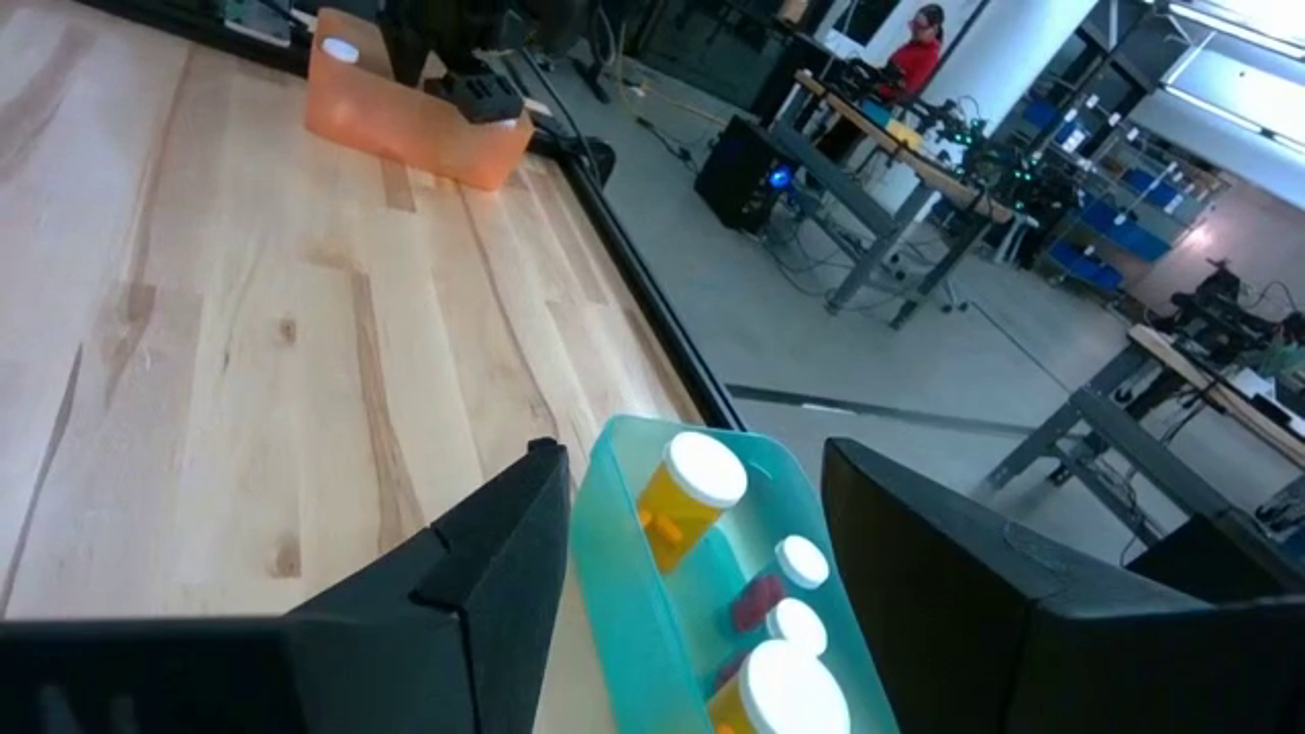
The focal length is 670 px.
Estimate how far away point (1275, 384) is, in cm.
227.8
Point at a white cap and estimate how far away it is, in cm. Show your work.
Pixel: (704, 467)
Edges: (674, 438), (736, 500)
Size in the image = sqrt((736 - 674)**2 + (500 - 438)**2) = 88 px
Actual size ~ 4.4 cm
Distance from the camera = focal length * actual size / size in the image = 670 * 4.4 / 88 = 33.5 cm
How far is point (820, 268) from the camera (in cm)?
363.2
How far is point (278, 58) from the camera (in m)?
0.587
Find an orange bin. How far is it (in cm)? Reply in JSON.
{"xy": [378, 115], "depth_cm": 53.7}
